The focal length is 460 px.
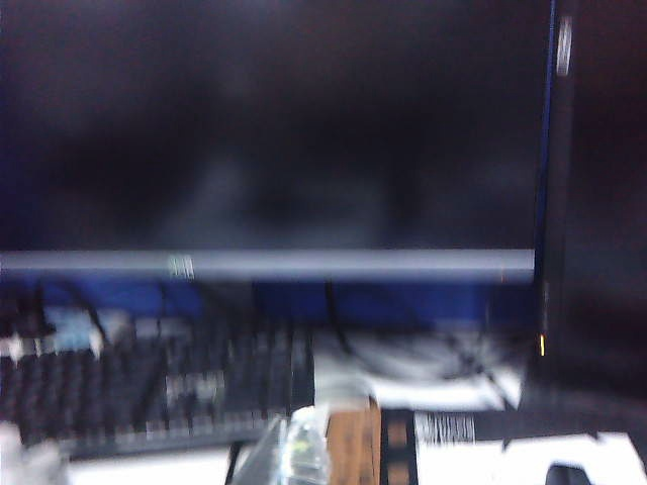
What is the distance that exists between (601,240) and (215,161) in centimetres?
32.9

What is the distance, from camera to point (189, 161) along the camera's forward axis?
1.343 feet

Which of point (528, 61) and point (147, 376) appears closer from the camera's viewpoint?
point (528, 61)

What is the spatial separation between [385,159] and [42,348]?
444mm

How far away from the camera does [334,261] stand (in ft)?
1.361

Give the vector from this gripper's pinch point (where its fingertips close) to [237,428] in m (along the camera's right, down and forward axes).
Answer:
(-0.067, 0.118, 0.286)

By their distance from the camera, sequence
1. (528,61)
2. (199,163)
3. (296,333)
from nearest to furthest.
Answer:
(528,61), (199,163), (296,333)

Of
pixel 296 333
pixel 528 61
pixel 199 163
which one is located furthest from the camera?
pixel 296 333

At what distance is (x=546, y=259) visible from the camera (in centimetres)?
39.2

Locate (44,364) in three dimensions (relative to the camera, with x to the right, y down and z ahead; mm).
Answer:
(-287, 124, 466)

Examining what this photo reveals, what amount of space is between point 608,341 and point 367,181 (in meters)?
0.252

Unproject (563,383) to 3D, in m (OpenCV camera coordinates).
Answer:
(0.226, 0.138, 0.446)

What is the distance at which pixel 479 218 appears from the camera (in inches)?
15.41

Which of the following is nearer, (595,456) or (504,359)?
(595,456)

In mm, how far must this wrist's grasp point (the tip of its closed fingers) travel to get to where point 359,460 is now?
269

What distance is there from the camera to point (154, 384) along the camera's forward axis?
42.7cm

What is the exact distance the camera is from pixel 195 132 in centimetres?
40.2

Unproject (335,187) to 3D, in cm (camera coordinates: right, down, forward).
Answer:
(0.5, -4.7, 40.0)

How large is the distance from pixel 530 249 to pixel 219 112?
289 millimetres

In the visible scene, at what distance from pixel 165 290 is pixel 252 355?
0.667ft

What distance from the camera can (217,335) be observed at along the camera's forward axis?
0.488m

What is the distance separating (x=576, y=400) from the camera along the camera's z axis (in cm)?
42.5

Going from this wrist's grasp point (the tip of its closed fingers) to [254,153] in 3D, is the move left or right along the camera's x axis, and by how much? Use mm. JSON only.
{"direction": "left", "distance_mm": 56}

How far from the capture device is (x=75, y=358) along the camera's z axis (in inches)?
18.53

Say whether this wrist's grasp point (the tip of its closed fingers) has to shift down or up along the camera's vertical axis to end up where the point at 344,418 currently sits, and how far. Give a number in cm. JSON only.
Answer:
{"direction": "down", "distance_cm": 11.1}

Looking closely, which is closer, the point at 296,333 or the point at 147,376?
the point at 147,376

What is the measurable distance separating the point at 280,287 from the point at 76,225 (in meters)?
0.231
